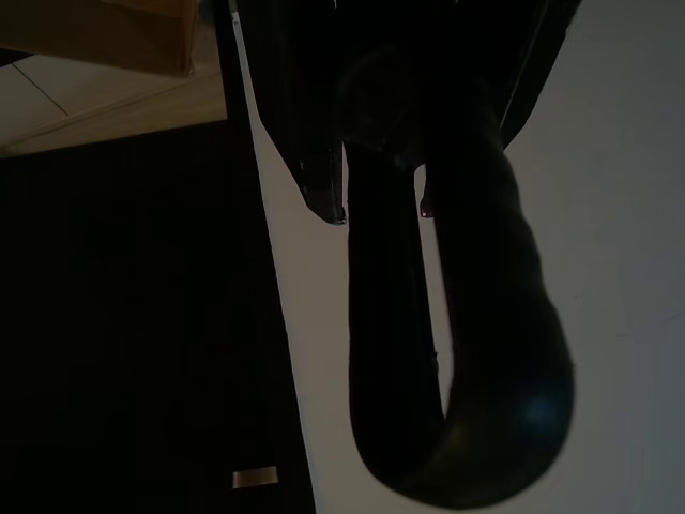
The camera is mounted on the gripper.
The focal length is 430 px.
Q: Which one is farther, camera-wise: the spot at pixel column 322, row 130 or the spot at pixel column 503, row 437?
A: the spot at pixel column 322, row 130
Q: Judging from the image, how far is the spot at pixel column 16, row 140 from the spot at pixel column 539, row 61, in cm?
A: about 107.3 centimeters
Q: is the spot at pixel column 517, row 405 behind the spot at pixel column 539, row 61 depth-wise
True or false?
A: false
Q: Depth-wise, which is further back, the spot at pixel column 506, row 480 or the spot at pixel column 16, row 140?
A: the spot at pixel column 16, row 140
Q: Let me know the depth of the spot at pixel column 510, row 446. Use cm.
A: about 4.5 centimeters
Q: how far is the spot at pixel column 510, row 446 from the spot at pixel column 322, row 130 in real life
Use cm.
A: about 5.2 centimeters
